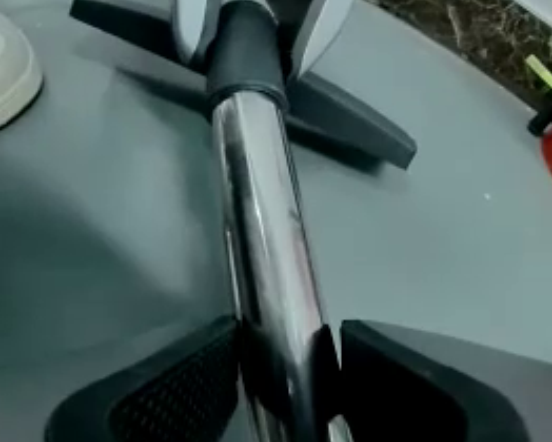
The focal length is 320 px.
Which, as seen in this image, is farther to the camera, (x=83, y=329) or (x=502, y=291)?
(x=502, y=291)

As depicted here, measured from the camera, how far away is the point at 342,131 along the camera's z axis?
0.20 metres

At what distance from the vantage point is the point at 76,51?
238 millimetres

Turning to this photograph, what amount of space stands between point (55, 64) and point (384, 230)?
30.9 centimetres

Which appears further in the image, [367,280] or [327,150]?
[327,150]

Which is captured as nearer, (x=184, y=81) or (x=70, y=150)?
(x=70, y=150)

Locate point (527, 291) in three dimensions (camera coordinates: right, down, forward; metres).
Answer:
(0.202, 0.065, 0.219)

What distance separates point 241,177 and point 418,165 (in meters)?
0.20

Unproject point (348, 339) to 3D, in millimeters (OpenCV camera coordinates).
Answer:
(22, 37, 96)

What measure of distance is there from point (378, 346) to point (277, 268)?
0.04 meters

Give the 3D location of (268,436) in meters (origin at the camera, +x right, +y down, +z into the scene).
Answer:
(-0.003, 0.071, 0.098)

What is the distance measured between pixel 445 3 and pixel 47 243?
48.3 centimetres

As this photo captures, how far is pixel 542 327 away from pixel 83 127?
1.269 ft

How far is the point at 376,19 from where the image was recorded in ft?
1.16

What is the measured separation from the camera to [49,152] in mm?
196

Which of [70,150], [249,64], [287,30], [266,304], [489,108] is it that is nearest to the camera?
[266,304]

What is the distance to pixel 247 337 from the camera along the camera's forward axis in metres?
0.10

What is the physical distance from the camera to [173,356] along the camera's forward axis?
79mm

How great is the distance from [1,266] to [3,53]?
14.8cm

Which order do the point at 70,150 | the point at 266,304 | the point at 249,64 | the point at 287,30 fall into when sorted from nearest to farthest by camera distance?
the point at 266,304 → the point at 249,64 → the point at 287,30 → the point at 70,150

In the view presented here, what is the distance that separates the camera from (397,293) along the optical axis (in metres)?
0.20

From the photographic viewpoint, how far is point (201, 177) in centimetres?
21.1

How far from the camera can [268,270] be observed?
0.327 feet
